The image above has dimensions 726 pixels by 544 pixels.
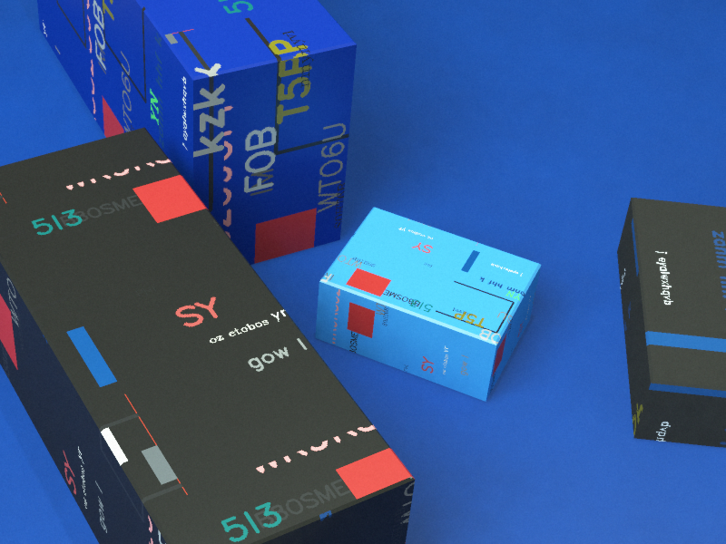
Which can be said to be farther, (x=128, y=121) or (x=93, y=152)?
(x=128, y=121)

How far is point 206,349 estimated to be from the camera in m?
0.416

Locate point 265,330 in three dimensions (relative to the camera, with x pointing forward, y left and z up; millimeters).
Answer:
(423, 29, -17)

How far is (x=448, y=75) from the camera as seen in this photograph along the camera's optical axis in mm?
638

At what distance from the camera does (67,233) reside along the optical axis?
0.449m

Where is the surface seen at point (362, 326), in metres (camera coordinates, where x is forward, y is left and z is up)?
(0.494, 0.000, -0.019)

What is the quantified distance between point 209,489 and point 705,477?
181mm

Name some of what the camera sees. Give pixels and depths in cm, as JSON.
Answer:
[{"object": "box", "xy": [224, 103], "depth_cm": 47.9}]

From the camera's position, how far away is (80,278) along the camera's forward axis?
0.434 m

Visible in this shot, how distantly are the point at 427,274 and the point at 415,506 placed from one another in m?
0.084

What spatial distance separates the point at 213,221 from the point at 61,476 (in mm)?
94

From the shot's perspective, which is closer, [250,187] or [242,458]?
[242,458]

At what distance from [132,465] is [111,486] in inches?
0.82

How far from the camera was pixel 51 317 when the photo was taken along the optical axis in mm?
421

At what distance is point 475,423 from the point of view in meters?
0.484

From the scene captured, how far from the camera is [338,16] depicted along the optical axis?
2.188 feet

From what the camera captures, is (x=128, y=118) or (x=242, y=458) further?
(x=128, y=118)

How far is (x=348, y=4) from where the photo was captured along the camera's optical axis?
67.6 centimetres
